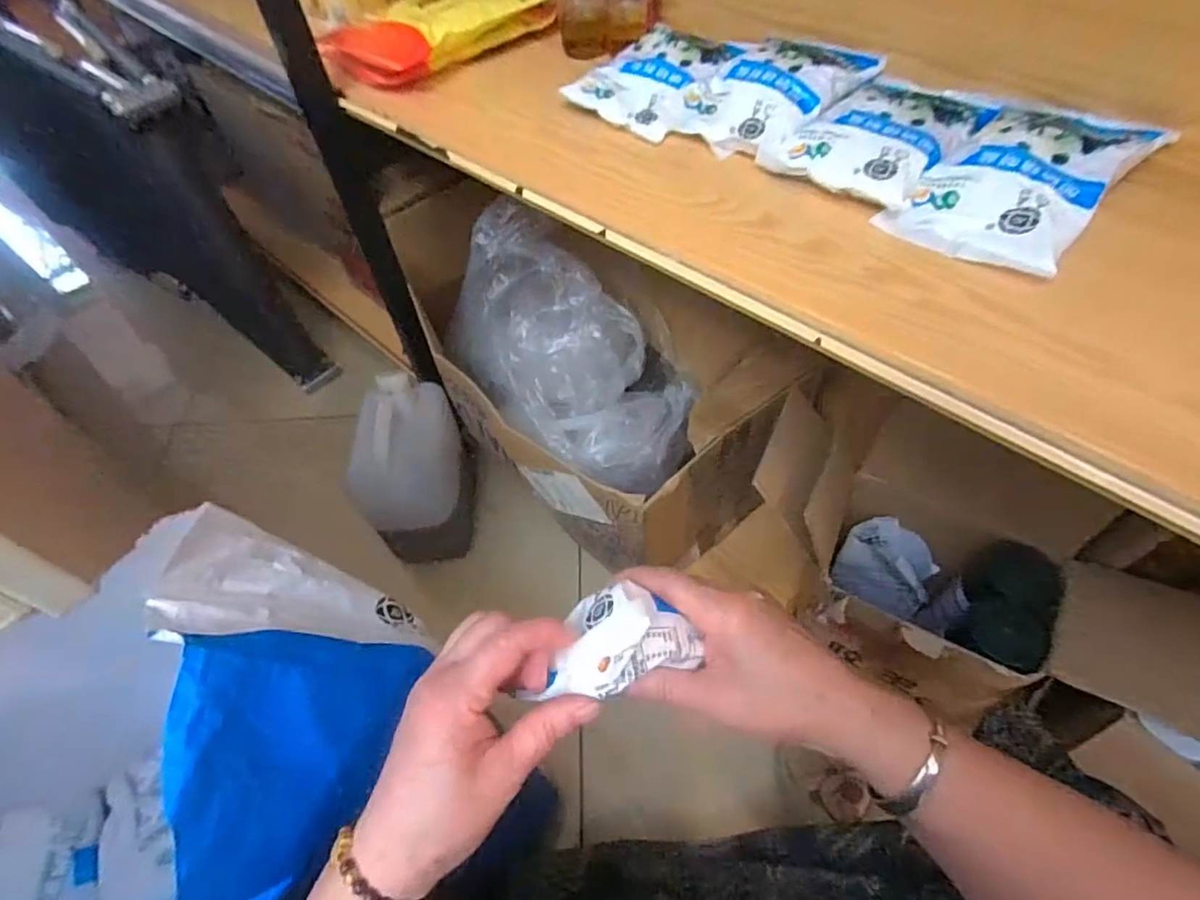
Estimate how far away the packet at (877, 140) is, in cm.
46.1
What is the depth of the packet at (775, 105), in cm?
50.4
